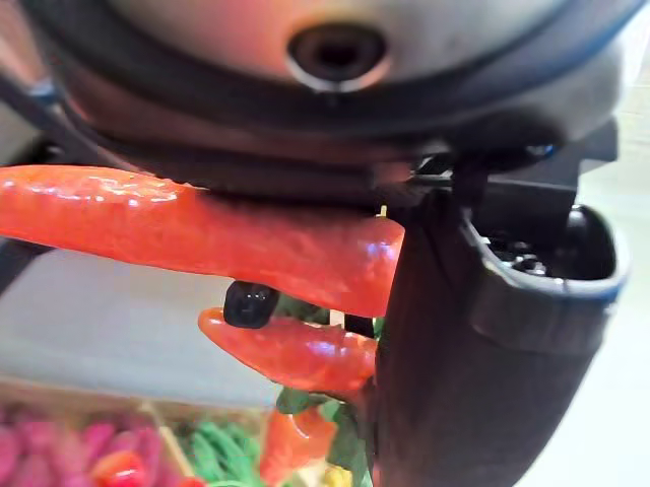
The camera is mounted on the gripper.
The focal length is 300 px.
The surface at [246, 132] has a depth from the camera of 53 millimetres.
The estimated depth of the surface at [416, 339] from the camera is 61 millimetres.
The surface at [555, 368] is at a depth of 49 millimetres.
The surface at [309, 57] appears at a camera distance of 44 millimetres.
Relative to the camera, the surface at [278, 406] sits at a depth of 142 millimetres.
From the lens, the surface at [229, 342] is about 111 millimetres away.
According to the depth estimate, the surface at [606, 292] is 43 millimetres from the camera.
